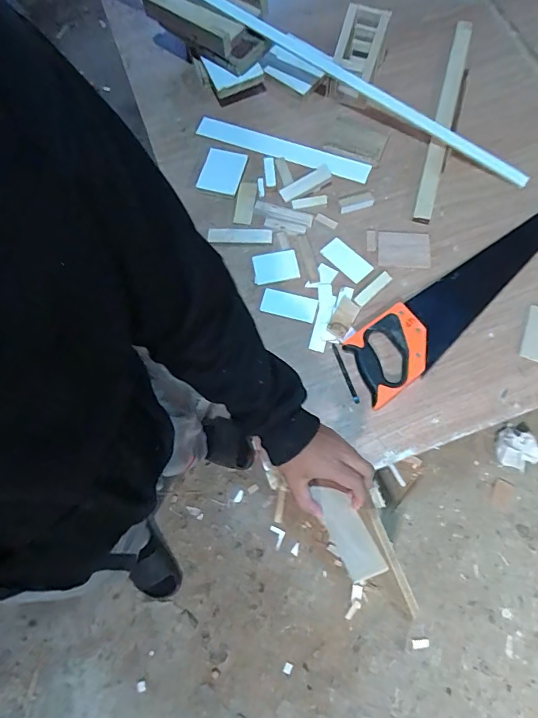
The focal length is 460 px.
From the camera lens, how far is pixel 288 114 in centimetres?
91.5

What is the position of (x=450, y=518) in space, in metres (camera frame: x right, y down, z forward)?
(0.538, 0.473, 1.358)

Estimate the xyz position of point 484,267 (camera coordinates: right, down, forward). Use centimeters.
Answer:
(37.1, -15.7, 78.7)

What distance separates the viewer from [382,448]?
2.266ft

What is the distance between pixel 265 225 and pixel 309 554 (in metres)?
0.971

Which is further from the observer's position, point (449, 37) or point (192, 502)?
point (192, 502)

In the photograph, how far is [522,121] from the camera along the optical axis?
0.904 meters

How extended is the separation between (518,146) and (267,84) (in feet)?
1.685

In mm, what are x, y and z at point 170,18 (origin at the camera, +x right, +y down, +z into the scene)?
(-196, -678, 911)

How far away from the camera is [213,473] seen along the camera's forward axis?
1427 millimetres

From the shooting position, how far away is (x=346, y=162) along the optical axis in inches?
34.28

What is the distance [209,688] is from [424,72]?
62.41 inches

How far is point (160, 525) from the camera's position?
1.377 metres

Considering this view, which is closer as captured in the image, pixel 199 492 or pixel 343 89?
pixel 343 89

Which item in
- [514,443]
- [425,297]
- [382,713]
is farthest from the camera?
[514,443]

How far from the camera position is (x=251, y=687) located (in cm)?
124.5

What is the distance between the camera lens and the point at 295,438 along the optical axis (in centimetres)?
53.9

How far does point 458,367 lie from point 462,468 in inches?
32.39

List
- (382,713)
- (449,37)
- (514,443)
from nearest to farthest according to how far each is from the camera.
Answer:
(449,37), (382,713), (514,443)

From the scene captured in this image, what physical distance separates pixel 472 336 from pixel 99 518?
609 millimetres

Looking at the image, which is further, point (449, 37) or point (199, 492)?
point (199, 492)

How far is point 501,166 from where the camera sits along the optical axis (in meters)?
0.842

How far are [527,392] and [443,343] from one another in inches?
5.74
